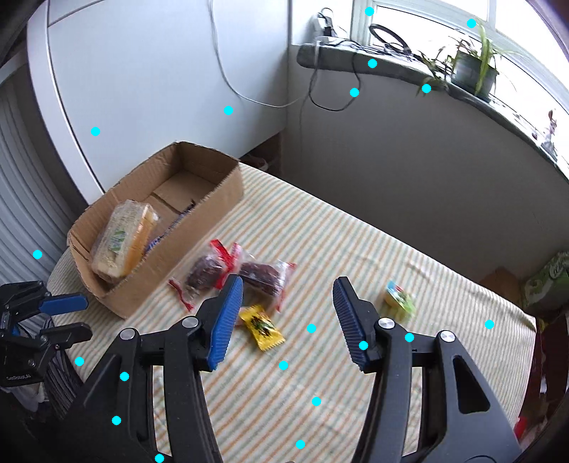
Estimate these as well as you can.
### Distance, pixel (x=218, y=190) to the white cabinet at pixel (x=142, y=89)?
distance from pixel (x=218, y=190) to the white cabinet at pixel (x=142, y=89) is roughly 277mm

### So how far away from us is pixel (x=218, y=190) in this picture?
From the viewpoint of this photo, pixel (x=218, y=190) is 256mm away.

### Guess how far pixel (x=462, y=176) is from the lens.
Along the camera's viewing axis, pixel (x=462, y=176) is 447mm out.

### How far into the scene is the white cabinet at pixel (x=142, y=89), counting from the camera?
The camera's distance to the white cabinet at pixel (x=142, y=89) comes out to 282mm.

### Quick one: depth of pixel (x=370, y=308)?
Pixel (x=370, y=308) appears at a camera distance of 85mm.

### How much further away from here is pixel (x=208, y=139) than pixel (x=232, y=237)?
The depth of pixel (x=208, y=139) minus the depth of pixel (x=232, y=237) comes out to 210mm.

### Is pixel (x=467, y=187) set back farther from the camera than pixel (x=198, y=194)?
yes

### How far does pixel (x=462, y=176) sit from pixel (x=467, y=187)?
The distance from pixel (x=467, y=187) to pixel (x=462, y=176) is 35mm.

